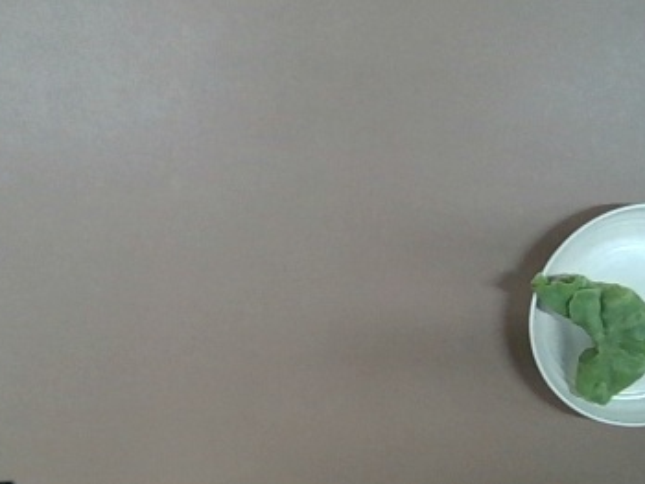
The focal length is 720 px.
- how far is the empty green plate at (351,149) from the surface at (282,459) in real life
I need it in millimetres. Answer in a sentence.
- I can't answer that: there isn't an empty green plate in the photo.
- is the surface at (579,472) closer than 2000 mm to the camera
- Yes.
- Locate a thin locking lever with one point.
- The camera can't see the thin locking lever from here.
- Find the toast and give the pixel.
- I can't spot any toast.
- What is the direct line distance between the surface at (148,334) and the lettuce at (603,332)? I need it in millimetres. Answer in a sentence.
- From the surface at (148,334) to the lettuce at (603,332) it is 396 mm.
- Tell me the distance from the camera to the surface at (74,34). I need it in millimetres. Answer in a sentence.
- The range from the camera to the surface at (74,34) is 594 mm.
